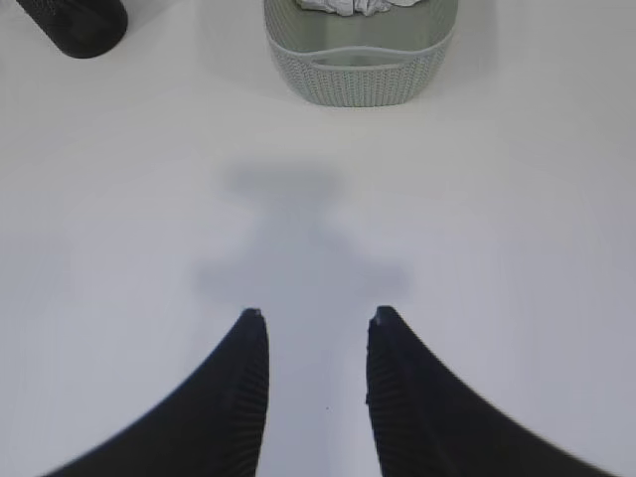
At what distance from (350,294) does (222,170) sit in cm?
16.3

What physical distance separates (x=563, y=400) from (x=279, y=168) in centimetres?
28.9

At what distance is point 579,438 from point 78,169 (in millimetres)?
470

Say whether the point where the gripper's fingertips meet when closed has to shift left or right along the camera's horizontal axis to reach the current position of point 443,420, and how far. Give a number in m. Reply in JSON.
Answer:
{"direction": "right", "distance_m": 0.019}

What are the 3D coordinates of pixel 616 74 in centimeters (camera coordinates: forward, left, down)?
(43.6, -26.3, -12.9)

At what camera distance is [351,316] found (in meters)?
0.39

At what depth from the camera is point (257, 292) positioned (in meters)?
0.40

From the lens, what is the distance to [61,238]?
1.437 feet

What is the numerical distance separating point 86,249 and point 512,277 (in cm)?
36.0

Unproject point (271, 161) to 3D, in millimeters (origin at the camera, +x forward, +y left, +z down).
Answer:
(442, 44, -53)

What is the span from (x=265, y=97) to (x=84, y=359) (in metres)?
0.28

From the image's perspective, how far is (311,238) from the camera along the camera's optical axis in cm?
41.5

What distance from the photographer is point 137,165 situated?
1.490 feet

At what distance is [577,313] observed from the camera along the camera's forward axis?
1.228 feet

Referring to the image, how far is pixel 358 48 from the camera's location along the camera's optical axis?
1.141ft

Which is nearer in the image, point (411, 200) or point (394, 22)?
point (411, 200)

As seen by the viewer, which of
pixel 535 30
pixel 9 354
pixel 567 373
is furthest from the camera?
pixel 535 30

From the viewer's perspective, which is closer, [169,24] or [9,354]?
[9,354]

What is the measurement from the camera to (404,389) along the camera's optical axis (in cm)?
8.2

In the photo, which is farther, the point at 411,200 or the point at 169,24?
the point at 169,24

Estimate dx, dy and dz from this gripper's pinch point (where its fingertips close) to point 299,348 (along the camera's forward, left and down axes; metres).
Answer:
(0.265, 0.015, 0.076)

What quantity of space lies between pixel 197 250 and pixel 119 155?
125mm

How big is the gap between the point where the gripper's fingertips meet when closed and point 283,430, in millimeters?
282

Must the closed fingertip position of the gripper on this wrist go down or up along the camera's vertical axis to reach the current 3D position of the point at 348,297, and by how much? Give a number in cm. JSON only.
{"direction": "down", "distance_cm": 3.8}

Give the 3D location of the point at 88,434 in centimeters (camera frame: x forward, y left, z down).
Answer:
(38.3, 18.0, 16.7)

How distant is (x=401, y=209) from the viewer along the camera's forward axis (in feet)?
1.36

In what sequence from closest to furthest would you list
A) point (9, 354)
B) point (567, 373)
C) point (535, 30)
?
point (567, 373)
point (9, 354)
point (535, 30)
